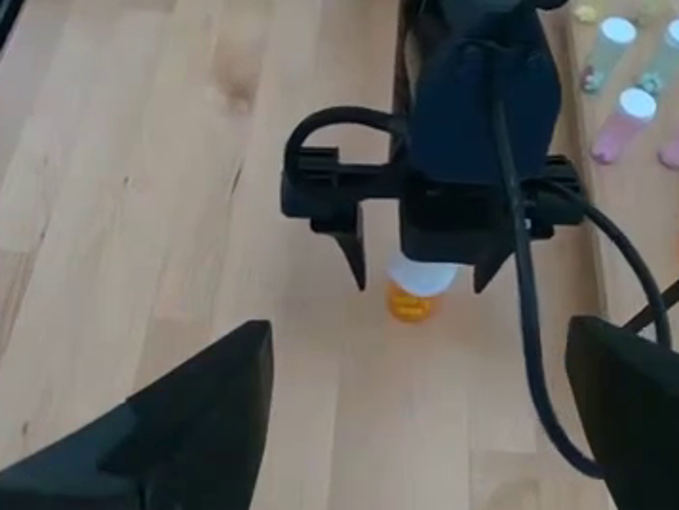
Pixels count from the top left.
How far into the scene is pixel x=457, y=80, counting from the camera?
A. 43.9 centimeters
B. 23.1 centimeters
B.
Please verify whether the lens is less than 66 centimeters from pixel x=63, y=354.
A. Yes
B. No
A.
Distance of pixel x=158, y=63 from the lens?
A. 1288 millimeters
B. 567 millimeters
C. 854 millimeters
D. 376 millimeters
B.
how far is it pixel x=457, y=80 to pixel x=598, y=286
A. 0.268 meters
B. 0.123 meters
A.
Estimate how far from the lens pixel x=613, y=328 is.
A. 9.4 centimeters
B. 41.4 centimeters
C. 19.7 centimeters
A.
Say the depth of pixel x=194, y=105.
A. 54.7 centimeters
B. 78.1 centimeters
A.
